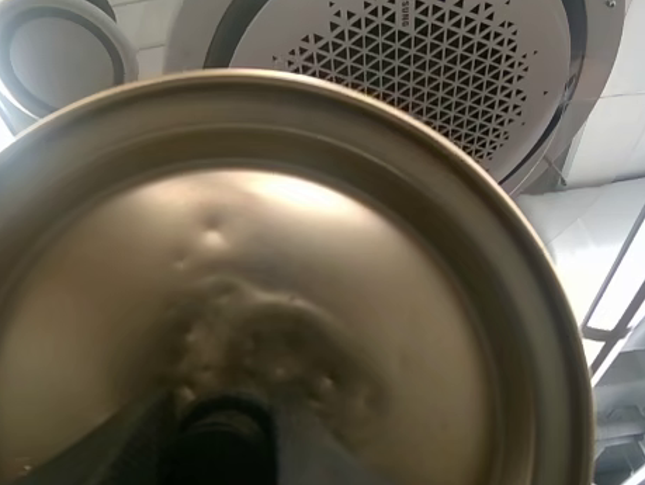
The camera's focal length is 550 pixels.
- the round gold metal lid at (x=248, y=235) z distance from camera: 5.7 inches
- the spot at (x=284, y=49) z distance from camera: 40.3 inches
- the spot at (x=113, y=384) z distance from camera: 5.5 inches
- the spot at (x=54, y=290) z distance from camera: 5.6 inches
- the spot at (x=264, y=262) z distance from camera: 5.7 inches
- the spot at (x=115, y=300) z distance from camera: 5.6 inches
